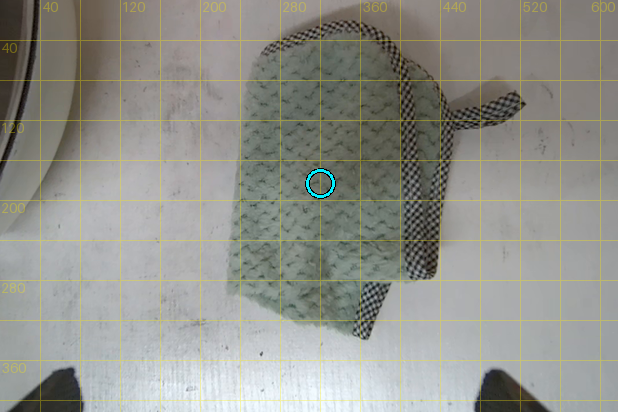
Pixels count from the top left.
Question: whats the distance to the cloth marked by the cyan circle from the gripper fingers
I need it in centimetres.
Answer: I estimate 12.4 centimeters.

